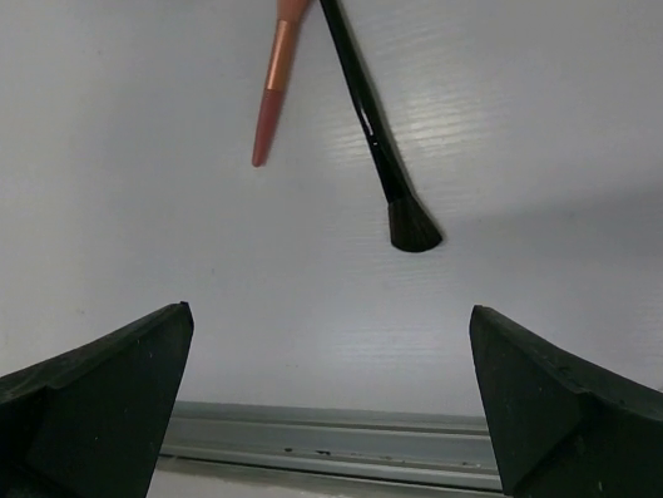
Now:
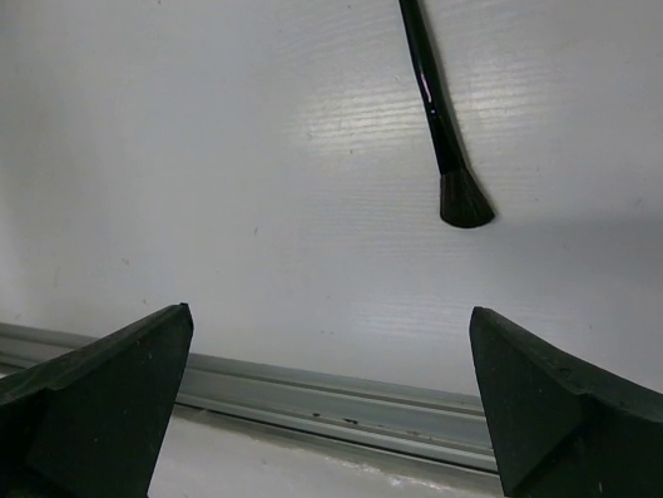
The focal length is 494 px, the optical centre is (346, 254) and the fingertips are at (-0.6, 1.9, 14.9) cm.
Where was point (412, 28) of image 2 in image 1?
[349, 67]
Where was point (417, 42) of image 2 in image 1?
[355, 80]
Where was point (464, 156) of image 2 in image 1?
[408, 183]
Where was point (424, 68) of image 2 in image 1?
[363, 104]
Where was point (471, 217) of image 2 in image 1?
[420, 241]
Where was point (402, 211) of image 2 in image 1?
[355, 240]
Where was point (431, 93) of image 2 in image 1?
[372, 127]
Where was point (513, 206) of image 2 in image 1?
[458, 227]
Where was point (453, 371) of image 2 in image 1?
[419, 392]
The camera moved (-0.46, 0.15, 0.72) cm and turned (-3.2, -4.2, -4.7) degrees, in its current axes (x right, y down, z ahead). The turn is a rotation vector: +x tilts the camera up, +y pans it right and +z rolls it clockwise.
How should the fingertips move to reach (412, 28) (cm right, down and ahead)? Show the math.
In image 1: (349, 67)
Lens distortion: small
With the camera's turn undone = (349, 67) rotated by (3.2, 4.2, 4.7) degrees = (403, 36)
Shift in x = 403 − 412 = -9 px, too small to triangulate
Estimated depth ≈ 26.0 cm
Right of the camera = (x − centre x) × depth / focal length = (412 − 346) × 26.0 / 494 = 3.5 cm
Down from the camera = (y − centre y) × depth / focal length = (28 − 254) × 26.0 / 494 = -11.9 cm
Offset = (right, down, depth) − fingertips = (3.5, -11.9, 26.0) − (-0.6, 1.9, 14.9) = (4.1, -13.8, 11.1) cm
Between the fingers? no
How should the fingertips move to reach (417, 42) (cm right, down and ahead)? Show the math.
In image 1: (355, 80)
Lens distortion: small
With the camera's turn undone = (355, 80) rotated by (3.2, 4.2, 4.7) degrees = (408, 50)
Shift in x = 408 − 417 = -9 px, too small to triangulate
Estimated depth ≈ 26.1 cm
Right of the camera = (x − centre x) × depth / focal length = (417 − 346) × 26.1 / 494 = 3.8 cm
Down from the camera = (y − centre y) × depth / focal length = (42 − 254) × 26.1 / 494 = -11.2 cm
Offset = (right, down, depth) − fingertips = (3.8, -11.2, 26.1) − (-0.6, 1.9, 14.9) = (4.4, -13.1, 11.2) cm
Between the fingers? no
